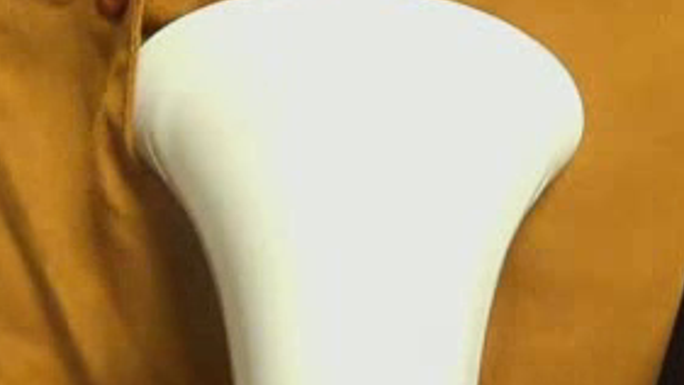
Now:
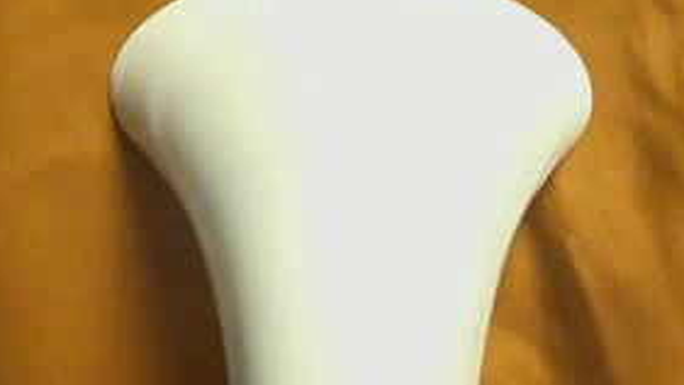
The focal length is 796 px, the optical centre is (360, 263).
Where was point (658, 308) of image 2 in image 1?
[142, 322]
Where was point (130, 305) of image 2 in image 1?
out of view
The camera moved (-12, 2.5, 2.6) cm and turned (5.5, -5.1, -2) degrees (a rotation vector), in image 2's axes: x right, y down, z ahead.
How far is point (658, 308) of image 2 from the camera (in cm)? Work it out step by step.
Same point in image 1: (142, 322)
Lens distortion: too large to triangulate
Depth by eye: about 19.5 cm
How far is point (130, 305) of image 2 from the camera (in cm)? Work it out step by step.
Same point in image 1: out of view, so can't triangulate
Depth by eye: about 19.7 cm
